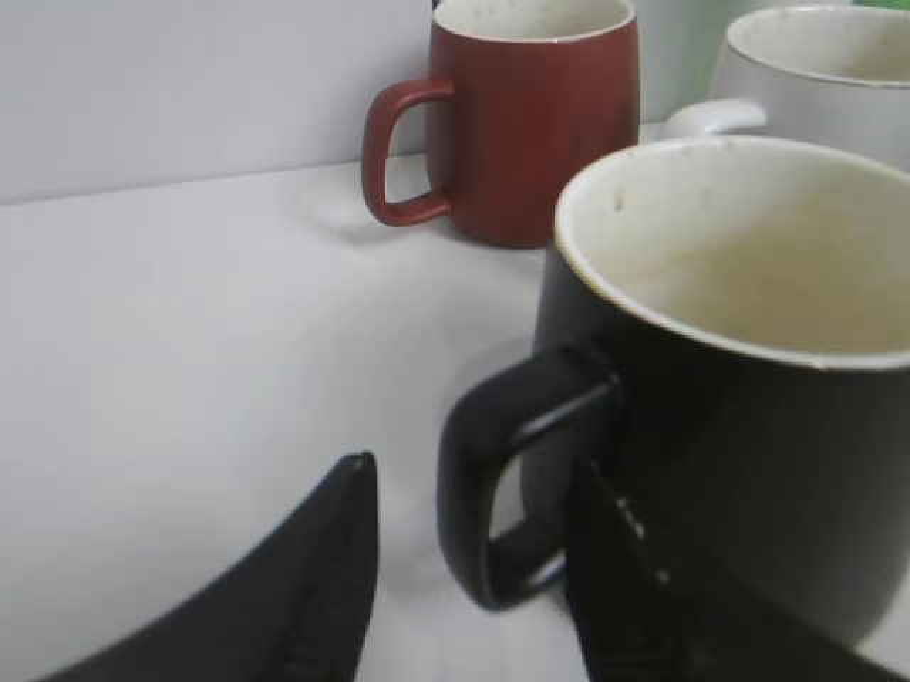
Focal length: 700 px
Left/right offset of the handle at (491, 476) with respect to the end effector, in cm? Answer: right 0.4 cm
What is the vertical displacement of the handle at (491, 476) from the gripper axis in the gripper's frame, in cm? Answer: up 0.5 cm
